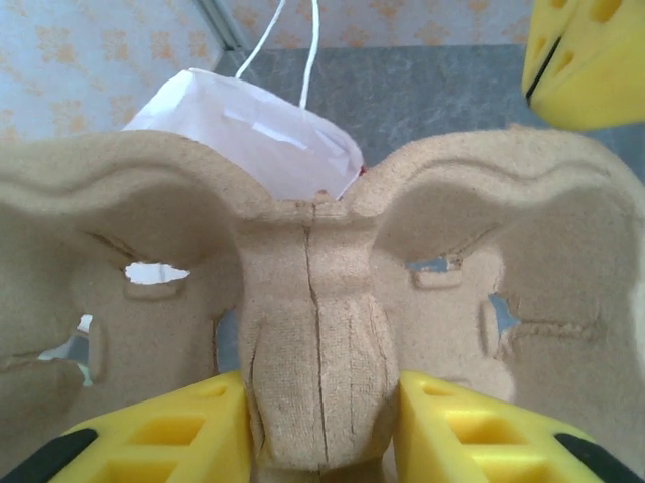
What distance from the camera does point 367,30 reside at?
71.1 centimetres

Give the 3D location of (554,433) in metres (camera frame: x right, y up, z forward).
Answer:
(0.038, -0.031, 0.063)

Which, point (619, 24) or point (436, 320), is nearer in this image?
point (619, 24)

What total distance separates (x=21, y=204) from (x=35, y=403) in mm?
54

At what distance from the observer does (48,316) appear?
0.329ft

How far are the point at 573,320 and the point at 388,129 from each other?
507 millimetres

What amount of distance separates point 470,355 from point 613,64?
3.20 inches

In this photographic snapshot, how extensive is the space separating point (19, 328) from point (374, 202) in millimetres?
90

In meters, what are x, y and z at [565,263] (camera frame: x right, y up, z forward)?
(0.072, -0.006, 0.113)

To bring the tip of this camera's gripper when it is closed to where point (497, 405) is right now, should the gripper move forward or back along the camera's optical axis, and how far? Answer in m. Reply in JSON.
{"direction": "back", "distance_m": 0.022}

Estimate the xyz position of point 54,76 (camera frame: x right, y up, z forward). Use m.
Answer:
(-0.363, 0.229, 0.542)

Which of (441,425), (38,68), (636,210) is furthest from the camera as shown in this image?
(38,68)

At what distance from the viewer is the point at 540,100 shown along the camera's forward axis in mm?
105

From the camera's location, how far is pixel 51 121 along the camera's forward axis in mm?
549

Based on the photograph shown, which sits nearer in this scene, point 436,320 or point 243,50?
point 436,320

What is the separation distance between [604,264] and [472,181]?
4.7cm

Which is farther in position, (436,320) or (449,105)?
(449,105)

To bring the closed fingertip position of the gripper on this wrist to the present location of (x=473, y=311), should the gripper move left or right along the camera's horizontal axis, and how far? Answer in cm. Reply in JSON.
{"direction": "right", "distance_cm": 4.5}

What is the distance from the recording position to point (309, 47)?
72.1cm

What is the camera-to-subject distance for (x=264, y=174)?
378mm

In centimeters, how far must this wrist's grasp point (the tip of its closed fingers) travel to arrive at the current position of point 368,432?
1.8

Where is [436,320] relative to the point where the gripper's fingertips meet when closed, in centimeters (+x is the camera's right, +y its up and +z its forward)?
(3.4, 1.2, 2.2)

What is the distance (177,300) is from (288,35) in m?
0.790

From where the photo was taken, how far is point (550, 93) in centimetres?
10.2

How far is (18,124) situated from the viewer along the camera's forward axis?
512 millimetres

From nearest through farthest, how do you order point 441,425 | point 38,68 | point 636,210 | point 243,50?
point 441,425
point 636,210
point 38,68
point 243,50

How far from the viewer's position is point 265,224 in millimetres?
80
